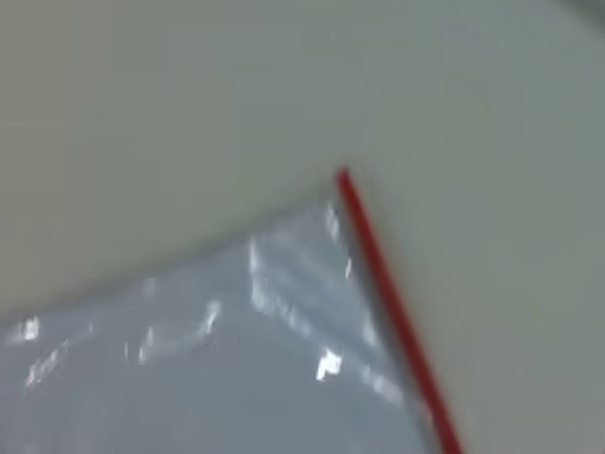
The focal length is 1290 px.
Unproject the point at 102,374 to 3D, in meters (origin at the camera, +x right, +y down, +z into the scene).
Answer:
(-0.106, 0.079, 0.711)

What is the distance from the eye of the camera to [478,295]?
719mm

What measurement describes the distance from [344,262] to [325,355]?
56mm

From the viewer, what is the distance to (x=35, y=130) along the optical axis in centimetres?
77.4

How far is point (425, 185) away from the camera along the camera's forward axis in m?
0.748

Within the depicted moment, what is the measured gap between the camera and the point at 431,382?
2.281 feet

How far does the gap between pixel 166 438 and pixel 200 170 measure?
15.8 cm

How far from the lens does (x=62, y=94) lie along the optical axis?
30.82 inches

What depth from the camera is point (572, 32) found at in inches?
31.03

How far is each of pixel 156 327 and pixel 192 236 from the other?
0.057m

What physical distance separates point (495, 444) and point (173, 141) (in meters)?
0.258

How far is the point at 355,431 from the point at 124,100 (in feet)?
0.802

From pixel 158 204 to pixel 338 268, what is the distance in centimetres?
11.1

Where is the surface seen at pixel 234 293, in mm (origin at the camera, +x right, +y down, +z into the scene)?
(-37, 37, 726)

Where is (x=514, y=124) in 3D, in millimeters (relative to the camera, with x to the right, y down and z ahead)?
(127, -62, 763)

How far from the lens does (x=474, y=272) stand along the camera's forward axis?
0.724 metres

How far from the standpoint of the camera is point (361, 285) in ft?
2.376

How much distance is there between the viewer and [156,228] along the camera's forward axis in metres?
0.745
